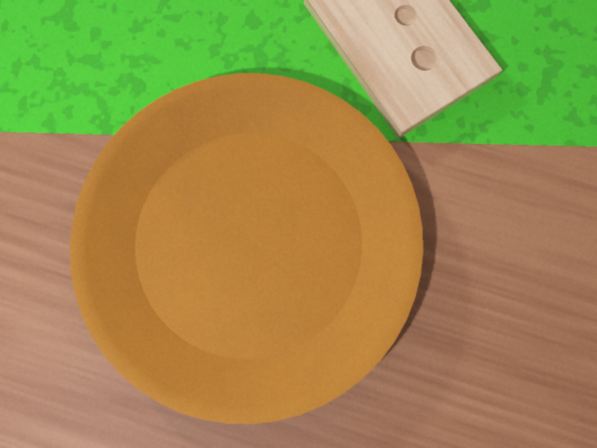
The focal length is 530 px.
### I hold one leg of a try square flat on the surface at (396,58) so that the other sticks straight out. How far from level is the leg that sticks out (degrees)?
90

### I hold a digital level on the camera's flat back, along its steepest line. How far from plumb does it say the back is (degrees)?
80

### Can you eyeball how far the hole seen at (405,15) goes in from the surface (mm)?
4

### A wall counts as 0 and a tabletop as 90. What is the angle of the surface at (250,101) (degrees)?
64

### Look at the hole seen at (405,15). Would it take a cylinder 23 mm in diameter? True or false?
false

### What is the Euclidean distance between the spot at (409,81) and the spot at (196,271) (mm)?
141

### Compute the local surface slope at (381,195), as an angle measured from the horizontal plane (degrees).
26

